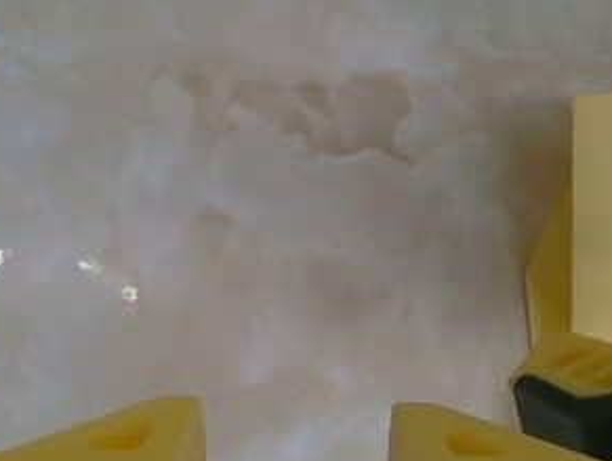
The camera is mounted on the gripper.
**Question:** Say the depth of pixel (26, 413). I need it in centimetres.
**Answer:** 19.9

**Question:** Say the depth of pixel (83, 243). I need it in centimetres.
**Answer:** 20.5

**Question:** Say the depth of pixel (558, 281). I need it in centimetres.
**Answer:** 27.0

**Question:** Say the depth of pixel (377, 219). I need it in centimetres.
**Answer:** 24.9

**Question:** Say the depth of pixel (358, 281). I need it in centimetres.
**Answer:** 24.7

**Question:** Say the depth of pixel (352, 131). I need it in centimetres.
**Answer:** 24.5

